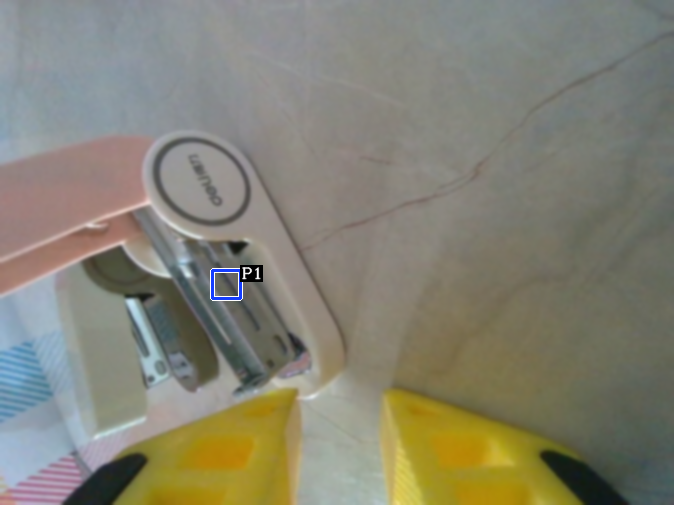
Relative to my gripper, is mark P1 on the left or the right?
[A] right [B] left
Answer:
[B] left
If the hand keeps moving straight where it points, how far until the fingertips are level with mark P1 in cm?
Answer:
1.0 cm
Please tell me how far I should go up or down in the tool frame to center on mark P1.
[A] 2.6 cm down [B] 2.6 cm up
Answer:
[B] 2.6 cm up
